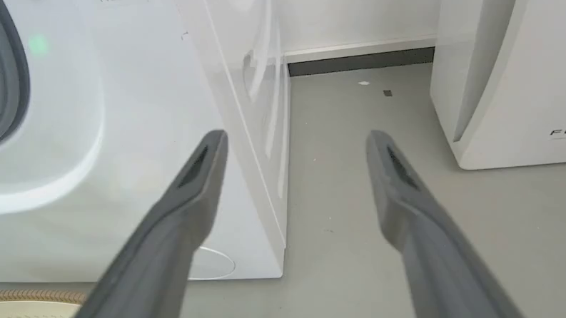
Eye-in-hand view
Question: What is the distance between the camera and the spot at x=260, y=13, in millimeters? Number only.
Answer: 503

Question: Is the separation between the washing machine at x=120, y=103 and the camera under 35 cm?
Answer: yes

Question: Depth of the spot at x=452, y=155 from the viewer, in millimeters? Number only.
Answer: 634

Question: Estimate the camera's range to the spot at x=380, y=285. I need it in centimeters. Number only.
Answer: 52

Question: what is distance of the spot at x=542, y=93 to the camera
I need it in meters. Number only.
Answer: 0.44

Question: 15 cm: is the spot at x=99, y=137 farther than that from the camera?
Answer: yes

